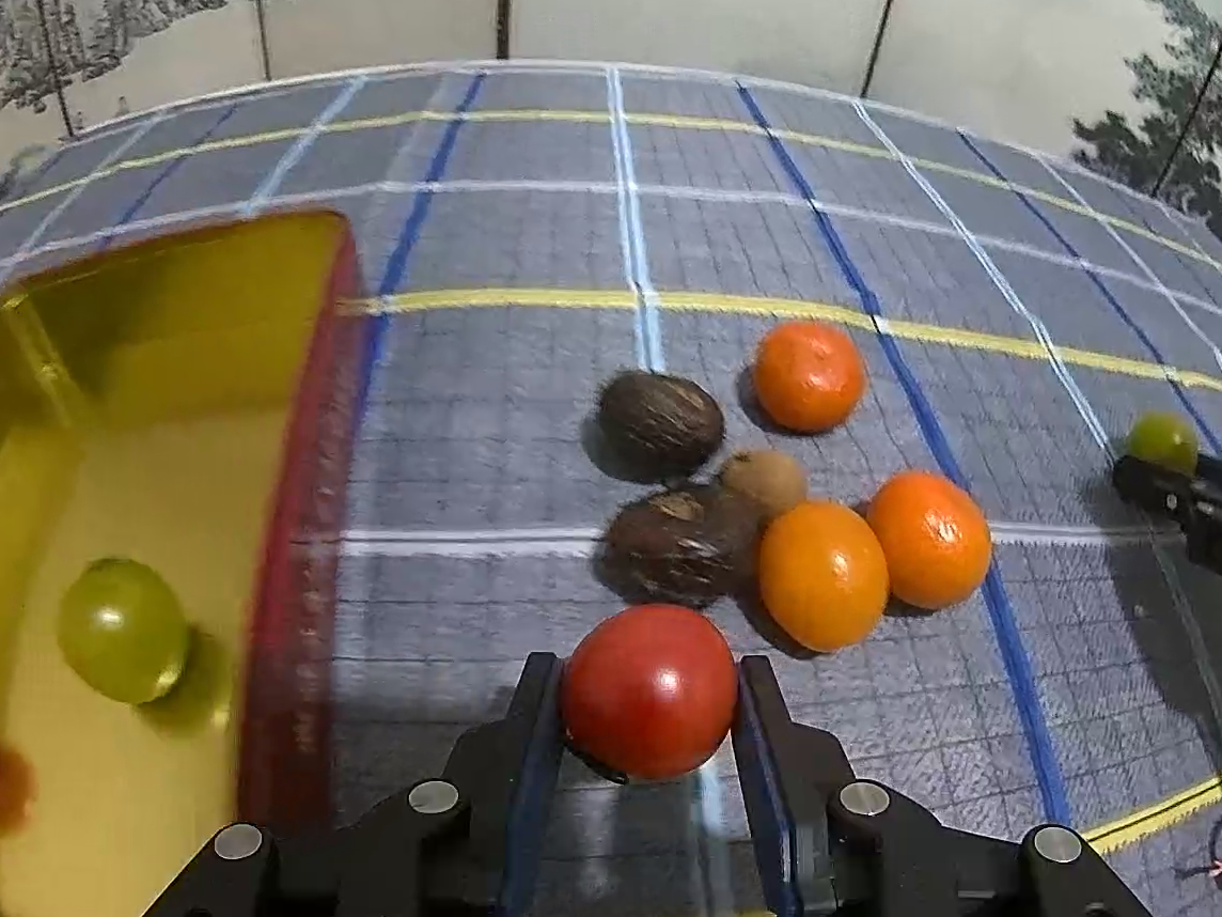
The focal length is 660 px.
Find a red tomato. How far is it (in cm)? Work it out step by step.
Pixel: (651, 682)
Endpoints: (612, 768), (691, 610)
Apparent size = sqrt((691 - 612)^2 + (768 - 610)^2) = 177 px
Actual size: about 3.0 cm
Depth = focal length * actual size / apparent size = 660 * 3.0 / 177 = 11.2 cm
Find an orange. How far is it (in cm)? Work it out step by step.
Pixel: (823, 561)
Endpoints: (782, 515), (863, 636)
Apparent size = sqrt((863 - 782)^2 + (636 - 515)^2) = 146 px
Actual size: about 3.7 cm
Depth = focal length * actual size / apparent size = 660 * 3.7 / 146 = 16.7 cm
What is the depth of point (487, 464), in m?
0.199
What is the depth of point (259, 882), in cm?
5.6
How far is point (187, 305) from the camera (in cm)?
20.9
